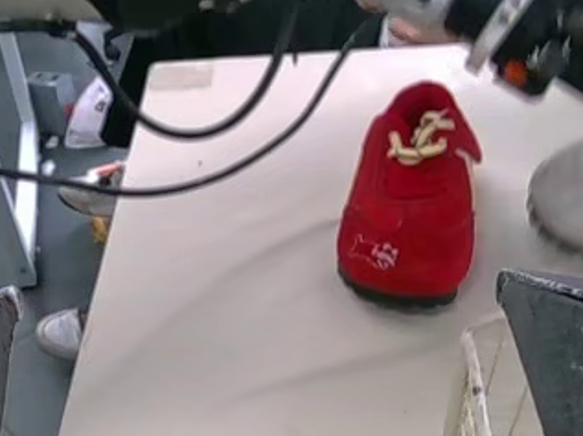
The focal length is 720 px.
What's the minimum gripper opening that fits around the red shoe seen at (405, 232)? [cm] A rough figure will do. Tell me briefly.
Best guess: 7 cm.
